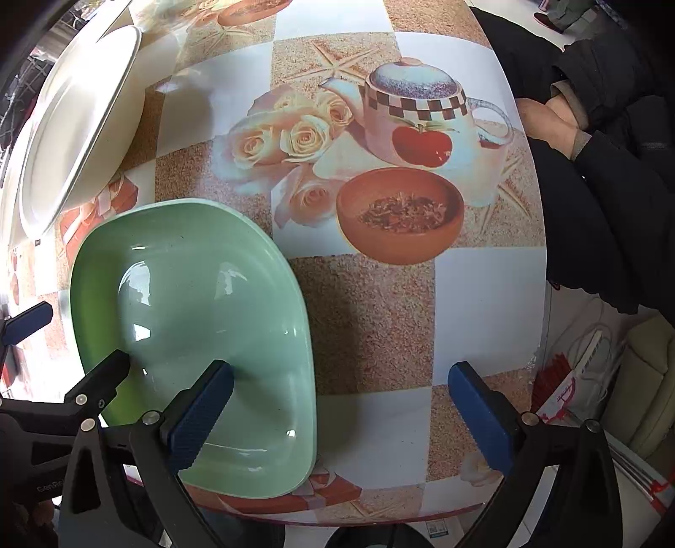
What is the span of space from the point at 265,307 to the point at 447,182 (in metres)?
0.104

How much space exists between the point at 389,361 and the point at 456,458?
8.7 cm

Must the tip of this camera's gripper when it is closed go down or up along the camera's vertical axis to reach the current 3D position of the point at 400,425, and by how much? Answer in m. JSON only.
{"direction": "down", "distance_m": 0.038}

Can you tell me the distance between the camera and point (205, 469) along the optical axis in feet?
0.388

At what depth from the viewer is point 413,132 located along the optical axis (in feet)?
0.356

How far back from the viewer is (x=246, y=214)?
0.380ft

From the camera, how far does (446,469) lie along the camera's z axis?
0.127 metres

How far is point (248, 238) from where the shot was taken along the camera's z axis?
0.101 m

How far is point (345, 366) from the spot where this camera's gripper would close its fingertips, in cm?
0.8

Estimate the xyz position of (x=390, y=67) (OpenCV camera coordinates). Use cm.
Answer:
(2.8, -12.2, 10.4)

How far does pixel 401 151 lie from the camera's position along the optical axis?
0.110 metres

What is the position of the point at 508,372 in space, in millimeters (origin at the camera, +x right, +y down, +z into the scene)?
(94, 48, 118)

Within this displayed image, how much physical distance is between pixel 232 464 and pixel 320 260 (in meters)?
0.134

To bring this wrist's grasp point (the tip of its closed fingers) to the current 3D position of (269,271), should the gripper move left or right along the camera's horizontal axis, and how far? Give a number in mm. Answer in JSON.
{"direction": "left", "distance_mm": 31}

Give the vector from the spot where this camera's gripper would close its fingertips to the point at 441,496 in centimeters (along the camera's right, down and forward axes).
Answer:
(7.1, 11.2, 0.1)

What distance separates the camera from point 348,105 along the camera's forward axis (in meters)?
0.108

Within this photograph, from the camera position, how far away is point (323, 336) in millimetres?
120

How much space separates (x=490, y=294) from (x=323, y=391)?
96mm

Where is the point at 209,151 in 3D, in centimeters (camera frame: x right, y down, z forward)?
(-7.0, -7.3, 11.2)

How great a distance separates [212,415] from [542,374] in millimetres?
1042

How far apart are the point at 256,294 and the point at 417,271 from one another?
0.243 ft

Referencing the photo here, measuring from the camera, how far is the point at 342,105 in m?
0.108
